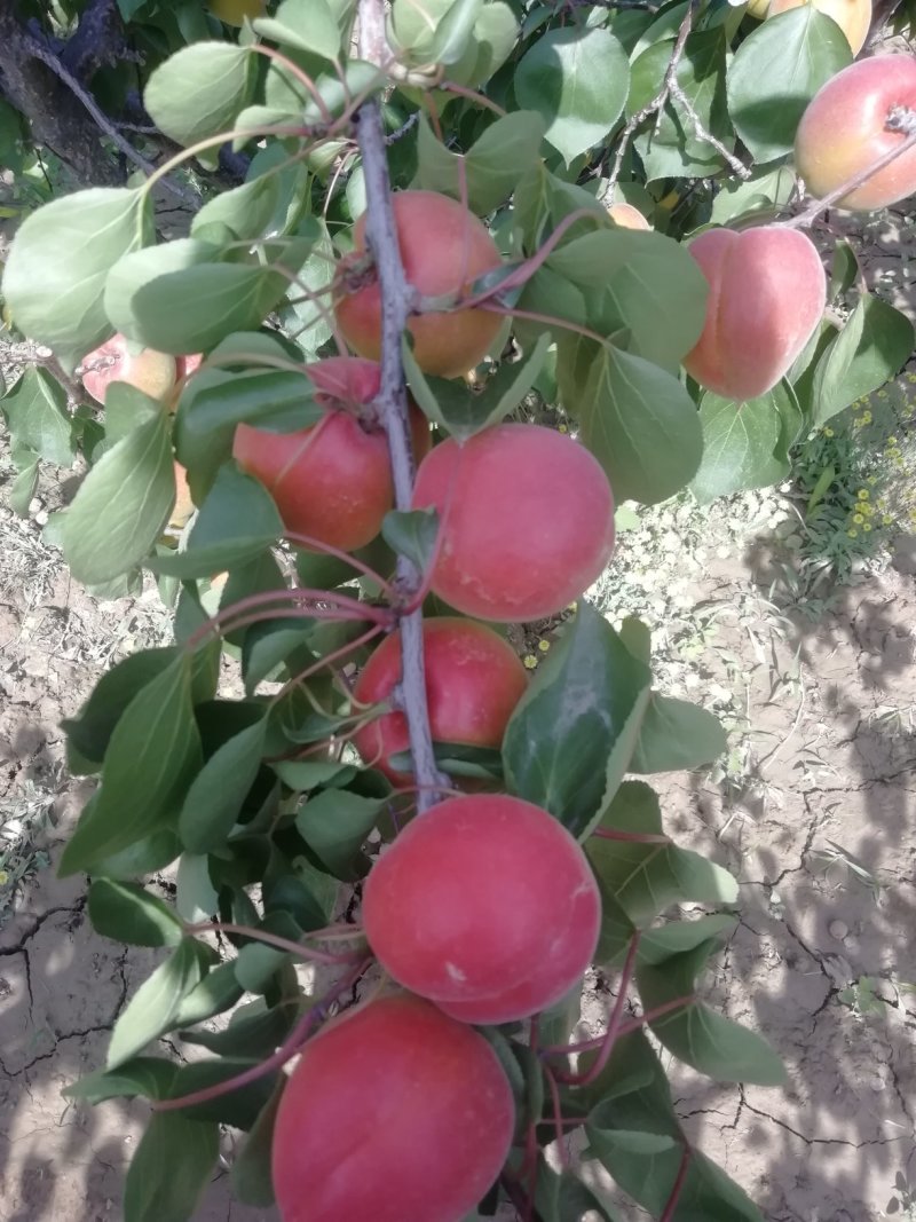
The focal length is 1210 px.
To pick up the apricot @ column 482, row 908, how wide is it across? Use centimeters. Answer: roughly 4.8 centimeters
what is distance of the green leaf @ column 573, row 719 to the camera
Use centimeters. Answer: roughly 28.5 centimeters
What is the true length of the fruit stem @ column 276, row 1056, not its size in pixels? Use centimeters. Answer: roughly 5.9 centimeters
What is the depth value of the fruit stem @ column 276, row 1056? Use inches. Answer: roughly 10.5 inches
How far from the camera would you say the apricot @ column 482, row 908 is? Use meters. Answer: roughly 0.243 meters
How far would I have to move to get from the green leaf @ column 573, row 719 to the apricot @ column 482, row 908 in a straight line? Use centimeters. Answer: roughly 5.8 centimeters
